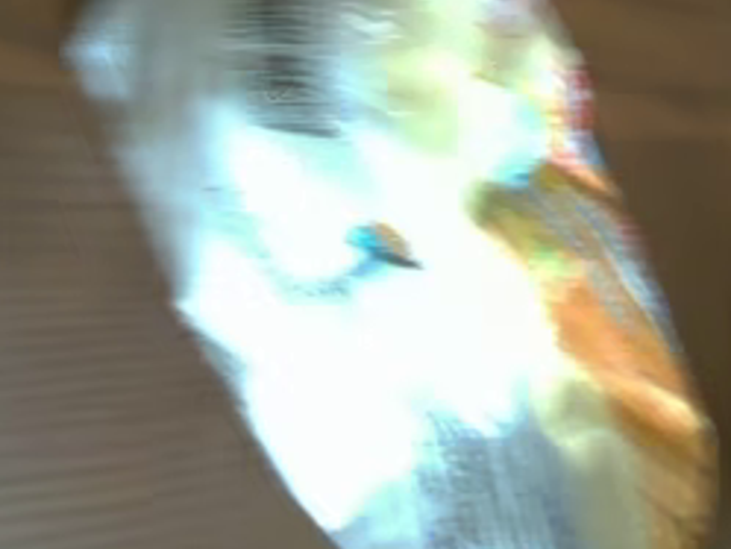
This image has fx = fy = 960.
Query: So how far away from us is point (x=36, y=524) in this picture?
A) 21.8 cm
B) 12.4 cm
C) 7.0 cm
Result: A) 21.8 cm
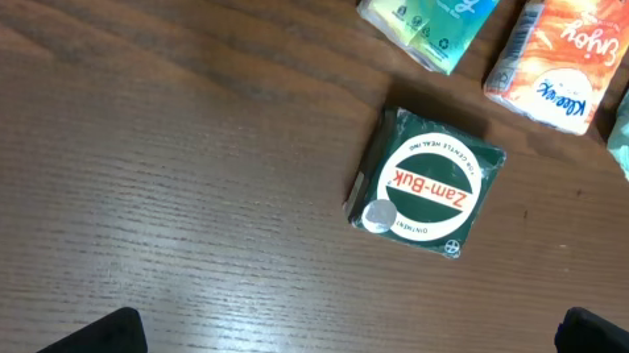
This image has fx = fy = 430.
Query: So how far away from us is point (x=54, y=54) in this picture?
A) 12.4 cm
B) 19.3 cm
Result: B) 19.3 cm
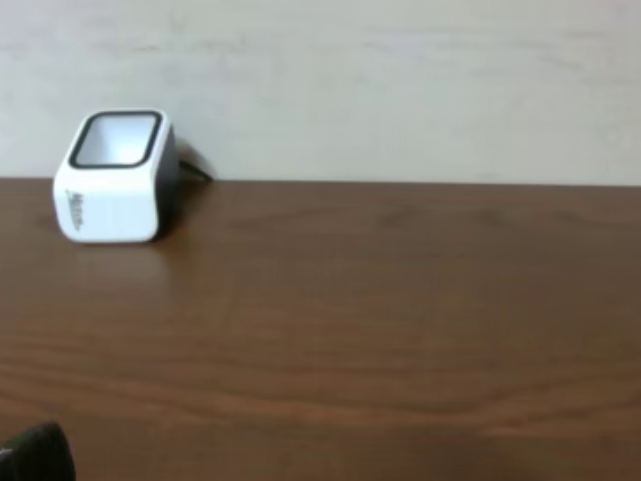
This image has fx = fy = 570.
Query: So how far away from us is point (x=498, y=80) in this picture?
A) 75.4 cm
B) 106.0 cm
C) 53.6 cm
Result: C) 53.6 cm
